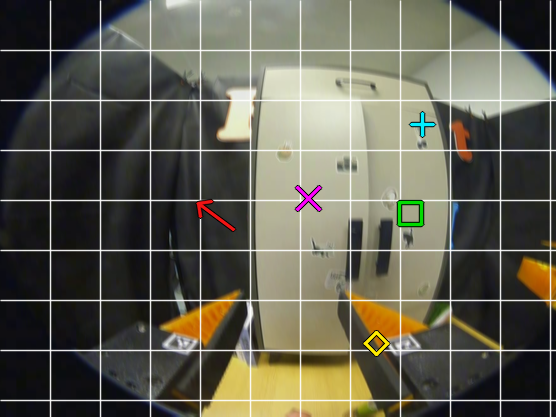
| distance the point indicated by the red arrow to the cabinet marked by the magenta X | 549 mm. |
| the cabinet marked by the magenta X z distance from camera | 374 mm. |
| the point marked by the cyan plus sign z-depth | 354 mm. |
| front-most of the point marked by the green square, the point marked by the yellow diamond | The point marked by the yellow diamond. |
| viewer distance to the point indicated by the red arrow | 769 mm. |
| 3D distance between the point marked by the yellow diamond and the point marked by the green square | 368 mm. |
